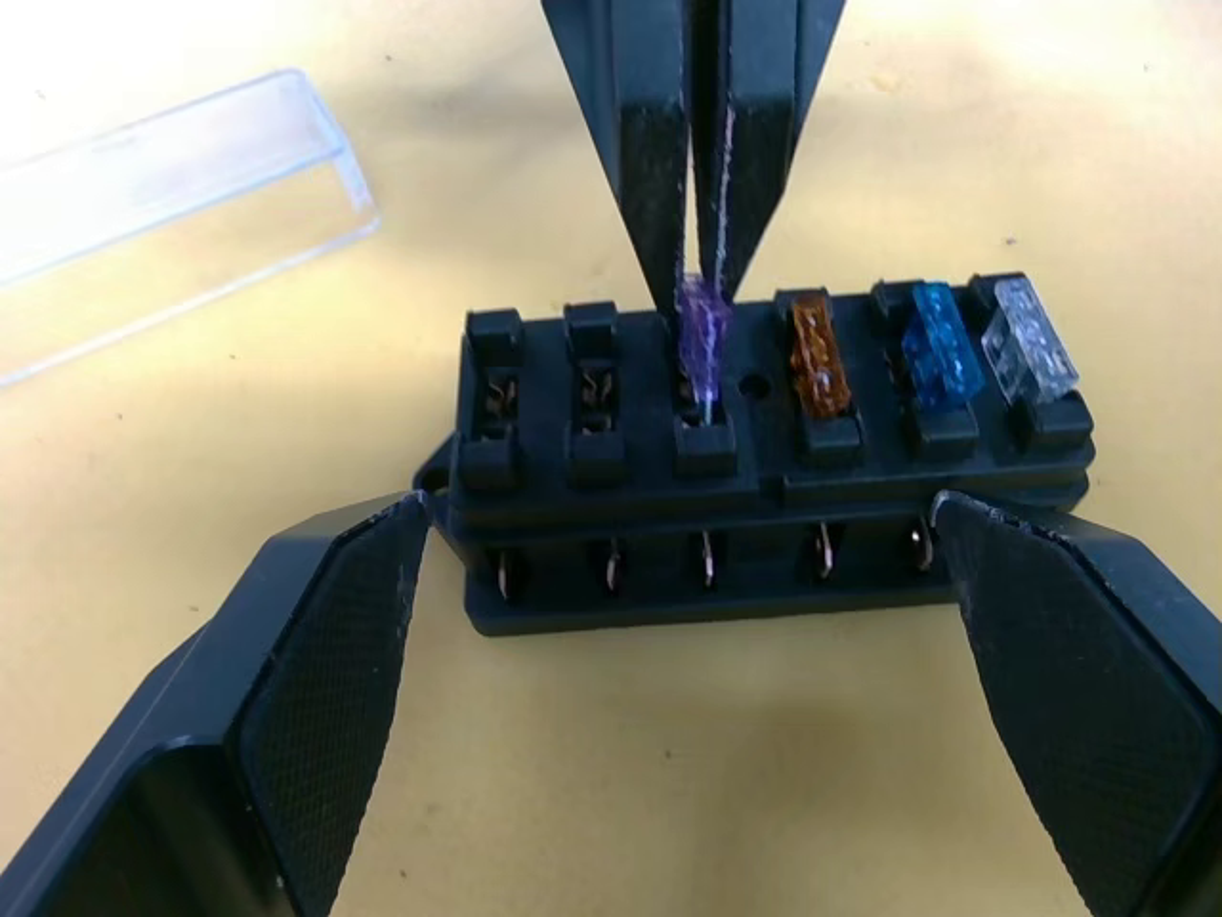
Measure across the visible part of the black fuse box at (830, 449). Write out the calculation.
Physical size ≈ 10.5 cm
Opposite edges: (416, 478), (1090, 431)
Size in pixels = √((1090 - 416)² + (478 - 431)²) = 676 px
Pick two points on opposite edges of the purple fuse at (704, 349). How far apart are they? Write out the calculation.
Physical size ≈ 2.0 cm
Opposite edges: (704, 279), (704, 419)
Size in pixels = 419 - 279 = 140 px
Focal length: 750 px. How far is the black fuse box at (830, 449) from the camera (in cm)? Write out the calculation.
Distance = focal length × physical size / size in pixels = 750 × 10.5 / 676 = 11.6 cm
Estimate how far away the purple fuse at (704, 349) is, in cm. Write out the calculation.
Distance = focal length × physical size / size in pixels = 750 × 2.0 / 140 = 10.7 cm
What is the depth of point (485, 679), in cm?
11.9
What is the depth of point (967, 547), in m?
0.09
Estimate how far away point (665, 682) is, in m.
0.12
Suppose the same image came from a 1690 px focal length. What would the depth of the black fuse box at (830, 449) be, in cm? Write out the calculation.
Distance = focal length × physical size / size in pixels = 1690 × 10.5 / 676 = 26.2 cm
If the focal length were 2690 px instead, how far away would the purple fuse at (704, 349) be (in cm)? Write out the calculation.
Distance = focal length × physical size / size in pixels = 2690 × 2.0 / 140 = 38.4 cm
